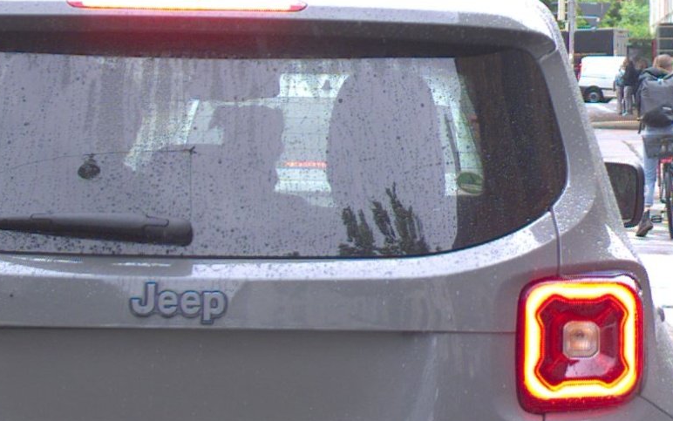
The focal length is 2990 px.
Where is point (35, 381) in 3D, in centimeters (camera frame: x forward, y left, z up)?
(478, 48, -27)

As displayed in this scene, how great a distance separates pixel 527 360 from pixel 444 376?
0.19 m

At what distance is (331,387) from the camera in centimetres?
480

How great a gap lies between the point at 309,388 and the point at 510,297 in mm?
358

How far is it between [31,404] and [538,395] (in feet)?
2.69

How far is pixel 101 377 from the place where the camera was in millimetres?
4811

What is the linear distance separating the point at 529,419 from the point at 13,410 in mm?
847

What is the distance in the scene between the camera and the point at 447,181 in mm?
4841

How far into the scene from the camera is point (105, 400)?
4816mm

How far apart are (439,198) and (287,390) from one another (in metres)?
0.41

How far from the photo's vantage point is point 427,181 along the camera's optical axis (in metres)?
4.88

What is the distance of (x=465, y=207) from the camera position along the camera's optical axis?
481 cm

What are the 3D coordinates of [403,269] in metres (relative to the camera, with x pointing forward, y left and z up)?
(4.86, -0.11, -0.10)

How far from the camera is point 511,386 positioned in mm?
4830

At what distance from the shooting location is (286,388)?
4.80 meters

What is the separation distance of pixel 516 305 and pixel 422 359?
191 mm

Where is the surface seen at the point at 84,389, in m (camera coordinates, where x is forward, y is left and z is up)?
(4.86, 0.41, -0.29)

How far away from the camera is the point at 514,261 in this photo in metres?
4.86
